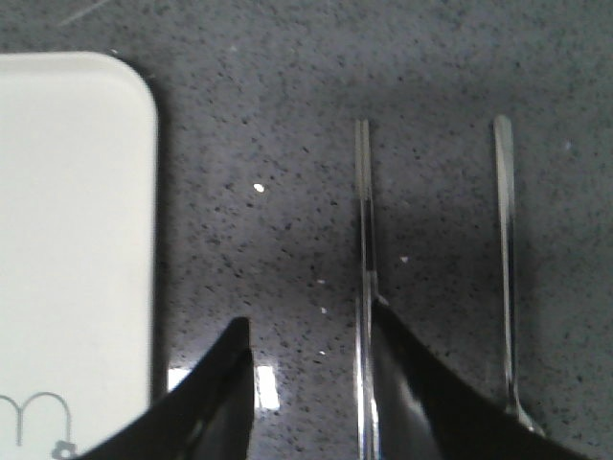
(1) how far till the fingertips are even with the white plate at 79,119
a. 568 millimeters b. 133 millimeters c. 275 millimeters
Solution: b. 133 millimeters
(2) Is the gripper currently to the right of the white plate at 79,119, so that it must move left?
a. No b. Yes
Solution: b. Yes
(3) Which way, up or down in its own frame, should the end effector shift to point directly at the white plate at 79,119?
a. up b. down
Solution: a. up
